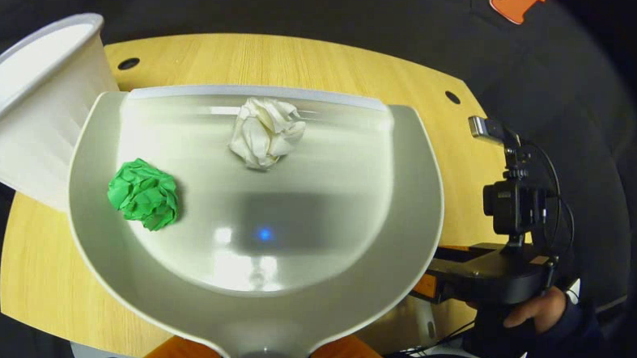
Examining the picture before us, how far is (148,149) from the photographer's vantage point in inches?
5.82

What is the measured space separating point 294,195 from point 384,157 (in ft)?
0.254

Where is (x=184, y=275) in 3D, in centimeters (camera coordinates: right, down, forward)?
(-7.9, 6.6, 13.0)

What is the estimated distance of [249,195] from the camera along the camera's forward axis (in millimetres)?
160

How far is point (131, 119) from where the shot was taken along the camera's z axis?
0.478 ft

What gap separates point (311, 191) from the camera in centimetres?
17.2

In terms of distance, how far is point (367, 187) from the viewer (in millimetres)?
183

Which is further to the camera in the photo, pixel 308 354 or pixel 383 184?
pixel 383 184

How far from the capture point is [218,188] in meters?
0.156

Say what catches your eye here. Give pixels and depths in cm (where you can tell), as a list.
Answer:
- white ribbed garbage bin [25,103]
- crumpled white paper ball [265,132]
- crumpled green paper ball [143,192]
- pale grey plastic dustpan [264,249]: 15.1 cm
- light wooden desktop [45,290]

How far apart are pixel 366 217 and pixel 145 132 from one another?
0.556 ft

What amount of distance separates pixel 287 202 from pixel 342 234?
0.044 m

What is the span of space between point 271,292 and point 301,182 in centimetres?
8.3

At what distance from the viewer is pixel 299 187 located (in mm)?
170

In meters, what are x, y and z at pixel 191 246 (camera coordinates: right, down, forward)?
(-0.077, 0.046, 0.139)

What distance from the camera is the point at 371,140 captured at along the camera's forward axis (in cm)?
19.4

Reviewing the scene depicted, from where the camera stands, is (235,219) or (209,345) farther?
(235,219)
